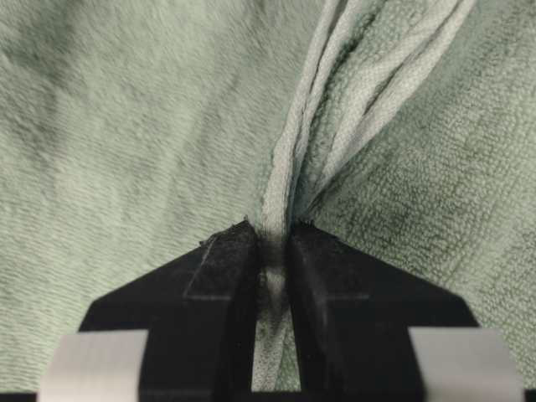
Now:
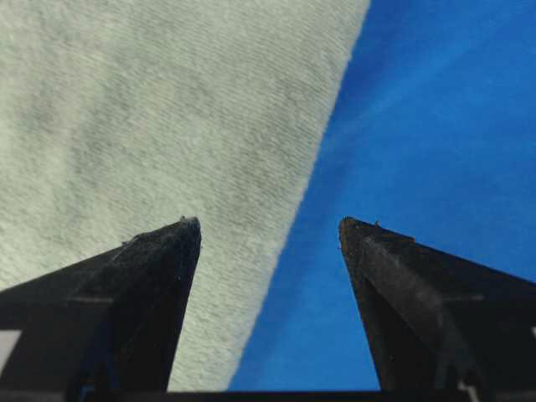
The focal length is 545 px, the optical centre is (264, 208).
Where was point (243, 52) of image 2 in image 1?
out of view
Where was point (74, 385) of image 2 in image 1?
on the gripper
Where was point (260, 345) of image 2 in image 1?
out of view
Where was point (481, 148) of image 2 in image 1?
out of view
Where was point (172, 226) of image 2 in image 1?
on the gripper
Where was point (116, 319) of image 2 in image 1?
on the gripper
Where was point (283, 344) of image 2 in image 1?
out of view
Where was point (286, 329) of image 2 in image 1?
out of view
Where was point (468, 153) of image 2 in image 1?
out of view
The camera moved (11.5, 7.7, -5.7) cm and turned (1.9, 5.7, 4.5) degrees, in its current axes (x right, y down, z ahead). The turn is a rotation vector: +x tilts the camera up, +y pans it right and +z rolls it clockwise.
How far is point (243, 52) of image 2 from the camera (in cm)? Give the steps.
Match in image 1: out of view, so can't triangulate
Depth by eye ≈ 24.9 cm
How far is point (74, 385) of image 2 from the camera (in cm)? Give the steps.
Match in image 1: it moves with the camera, so can't triangulate
Depth by eye ≈ 7.8 cm
